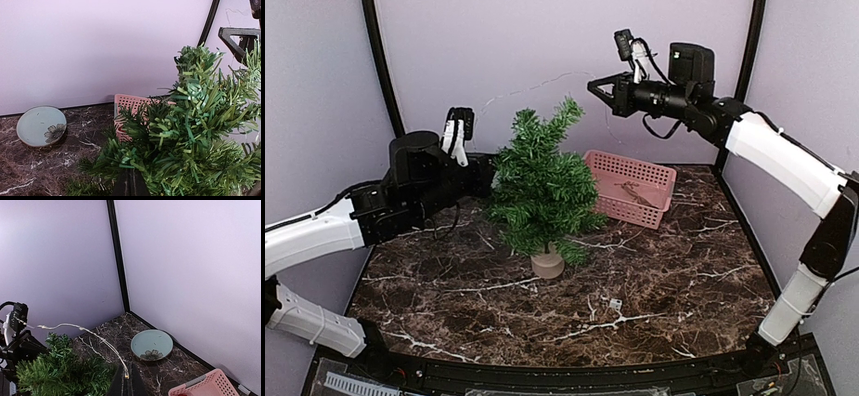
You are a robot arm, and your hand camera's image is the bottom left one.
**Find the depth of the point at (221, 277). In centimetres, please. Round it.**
36 cm

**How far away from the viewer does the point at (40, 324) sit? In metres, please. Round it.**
0.65 m

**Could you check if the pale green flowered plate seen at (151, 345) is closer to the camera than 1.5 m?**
yes

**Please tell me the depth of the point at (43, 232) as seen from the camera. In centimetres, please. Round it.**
52 cm

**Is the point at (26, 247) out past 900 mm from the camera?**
no

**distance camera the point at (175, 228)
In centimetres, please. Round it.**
43 cm

